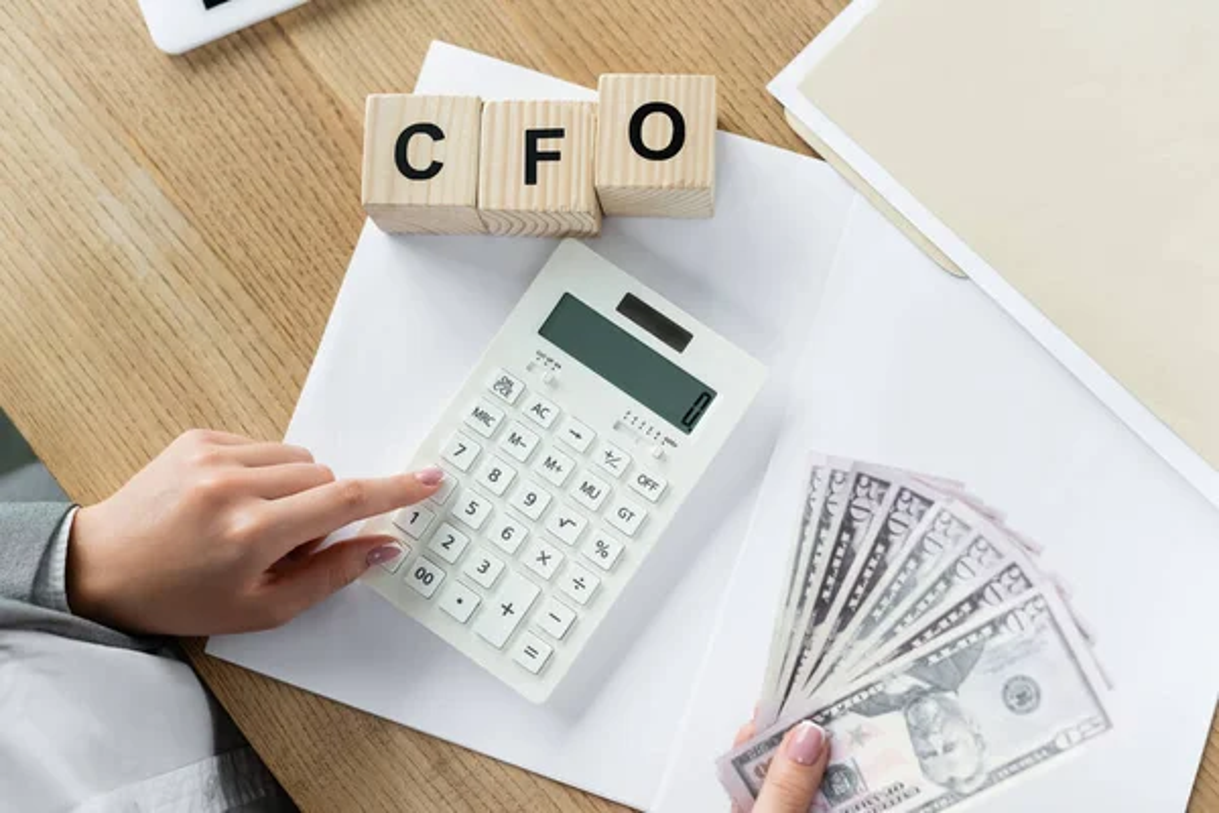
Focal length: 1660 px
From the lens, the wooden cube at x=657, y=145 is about 700 mm away.
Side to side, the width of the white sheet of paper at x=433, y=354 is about 203 mm.
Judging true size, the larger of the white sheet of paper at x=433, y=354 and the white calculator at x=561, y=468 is the white sheet of paper.
